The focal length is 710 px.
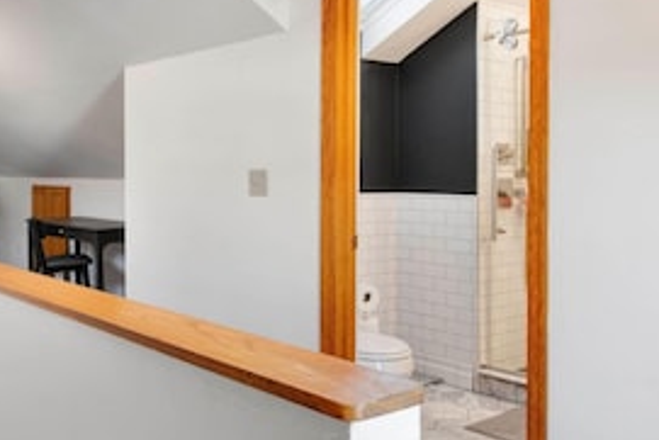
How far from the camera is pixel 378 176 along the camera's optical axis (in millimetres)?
4622

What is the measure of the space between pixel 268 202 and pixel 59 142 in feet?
8.66

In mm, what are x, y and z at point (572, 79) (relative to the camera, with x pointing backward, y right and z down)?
(-2248, 658, -404)

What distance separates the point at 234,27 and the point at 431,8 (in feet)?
4.81

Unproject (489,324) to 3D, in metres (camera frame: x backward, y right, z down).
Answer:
(-4.43, 0.86, 0.60)

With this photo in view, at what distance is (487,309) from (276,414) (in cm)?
354

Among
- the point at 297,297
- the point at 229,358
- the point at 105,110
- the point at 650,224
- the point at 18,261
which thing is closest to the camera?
the point at 229,358

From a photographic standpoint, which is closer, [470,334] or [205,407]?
[205,407]

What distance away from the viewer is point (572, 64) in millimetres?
2248

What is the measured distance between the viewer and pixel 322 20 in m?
2.91

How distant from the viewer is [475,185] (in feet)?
14.4

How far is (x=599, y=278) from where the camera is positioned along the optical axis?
87.6 inches

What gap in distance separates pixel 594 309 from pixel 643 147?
464 millimetres

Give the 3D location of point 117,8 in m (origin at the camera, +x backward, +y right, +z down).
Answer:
(-3.38, -1.05, -1.06)

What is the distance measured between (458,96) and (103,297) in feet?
10.7

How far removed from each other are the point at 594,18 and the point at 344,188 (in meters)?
1.06

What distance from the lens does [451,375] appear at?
451 centimetres

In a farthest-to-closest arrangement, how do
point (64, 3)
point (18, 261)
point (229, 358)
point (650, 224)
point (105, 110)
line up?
point (18, 261)
point (105, 110)
point (64, 3)
point (650, 224)
point (229, 358)

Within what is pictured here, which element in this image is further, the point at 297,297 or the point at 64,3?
the point at 64,3

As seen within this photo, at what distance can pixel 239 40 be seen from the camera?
3.20 m

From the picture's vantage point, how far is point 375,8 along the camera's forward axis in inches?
166

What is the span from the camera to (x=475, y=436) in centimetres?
369

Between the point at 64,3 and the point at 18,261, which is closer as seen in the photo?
the point at 64,3
